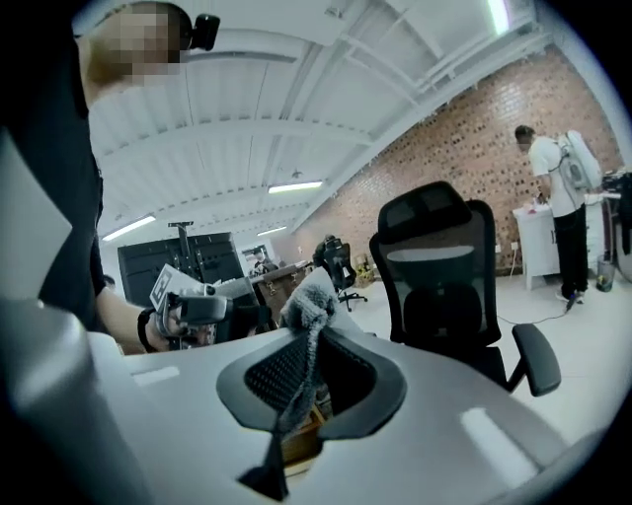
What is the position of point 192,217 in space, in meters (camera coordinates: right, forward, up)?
(-3.041, 2.960, 0.869)

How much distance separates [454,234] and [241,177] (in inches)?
124.56

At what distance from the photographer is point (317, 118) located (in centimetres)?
175.3

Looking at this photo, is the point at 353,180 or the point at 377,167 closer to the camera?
the point at 377,167

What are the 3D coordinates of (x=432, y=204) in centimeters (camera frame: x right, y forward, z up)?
(41.3, 44.3, 17.4)

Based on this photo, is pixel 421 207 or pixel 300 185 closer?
pixel 421 207

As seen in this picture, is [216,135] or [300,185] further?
[300,185]

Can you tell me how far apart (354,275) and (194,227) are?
14.126ft

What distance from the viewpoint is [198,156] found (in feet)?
5.15

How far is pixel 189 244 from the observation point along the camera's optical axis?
4.027ft

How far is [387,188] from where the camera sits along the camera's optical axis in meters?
2.50

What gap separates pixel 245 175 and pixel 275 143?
0.89 m

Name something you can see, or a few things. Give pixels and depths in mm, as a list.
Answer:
- chair [444,266]: 459 mm
- cloth [308,297]: 109 mm

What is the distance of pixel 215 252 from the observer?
143.1 cm

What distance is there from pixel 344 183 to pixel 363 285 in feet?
8.08

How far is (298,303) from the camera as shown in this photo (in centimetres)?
10.5

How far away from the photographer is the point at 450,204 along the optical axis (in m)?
0.39

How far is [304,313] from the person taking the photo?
10.1cm
